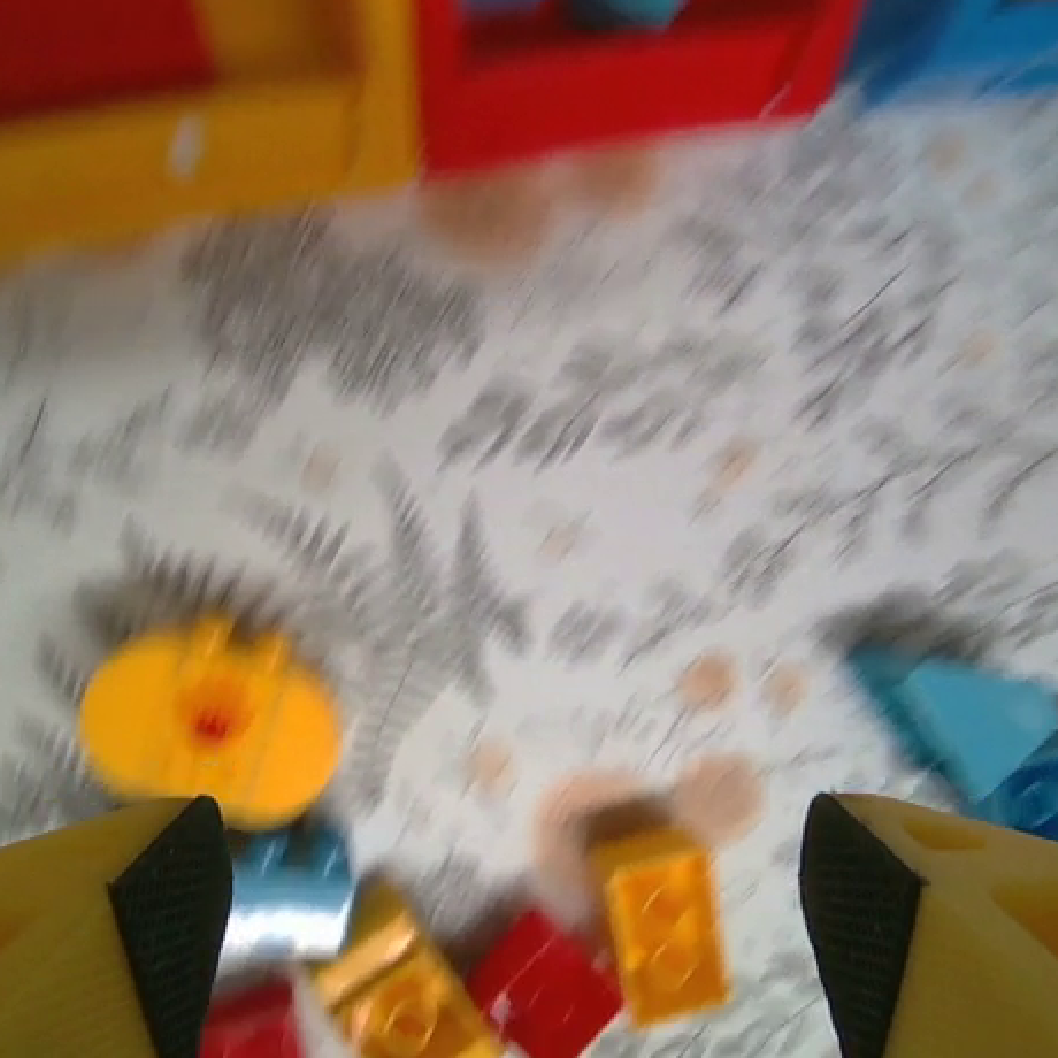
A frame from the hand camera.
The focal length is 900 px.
Q1. If the blue lego at (293, 898) were knocked directly away from the yellow lego at (656, 870), would it slide toward the left or right edge of the picture?
(1) left
(2) right
A1. (1) left

Q2. Placing cropped thumbnails of the blue lego at (293, 898) and the yellow lego at (656, 870) side by side in their original left-to-right order, which would be at the right end, the yellow lego at (656, 870) or the blue lego at (293, 898)?
(1) the blue lego
(2) the yellow lego
A2. (2) the yellow lego

